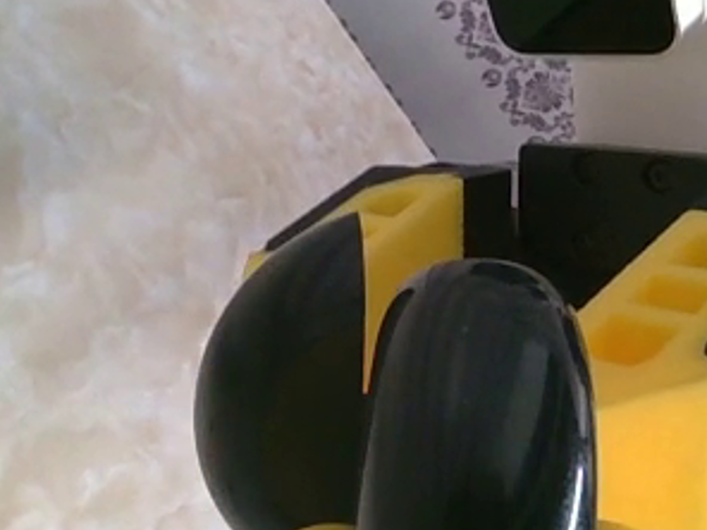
Please report the distance between the lens and the black case at column 474, row 423. In millimetres, please. No need to be exact. Answer in JSON. -> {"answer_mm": 74}
Please report the distance between the lens and the spot at column 655, row 144. In millimetres, please. No need to be exact. Answer in JSON. -> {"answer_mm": 180}
Please report the distance between the lens and the spot at column 691, row 318. In millimetres, please. No need to be exact. Answer in JSON. -> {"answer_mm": 118}
Please report the distance between the lens and the spot at column 380, row 53. In millimetres, please. No need to be exact. Answer in JSON. -> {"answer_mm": 711}
